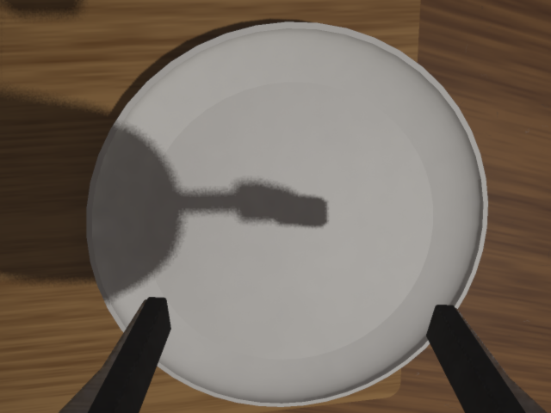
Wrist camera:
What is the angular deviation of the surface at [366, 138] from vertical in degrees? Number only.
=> 90
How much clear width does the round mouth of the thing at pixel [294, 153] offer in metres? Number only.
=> 0.212
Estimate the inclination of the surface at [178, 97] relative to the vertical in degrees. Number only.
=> 67
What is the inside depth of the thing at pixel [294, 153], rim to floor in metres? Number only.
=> 0.012
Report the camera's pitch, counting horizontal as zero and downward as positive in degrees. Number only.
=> 75
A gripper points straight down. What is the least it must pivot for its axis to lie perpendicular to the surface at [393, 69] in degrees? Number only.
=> 35
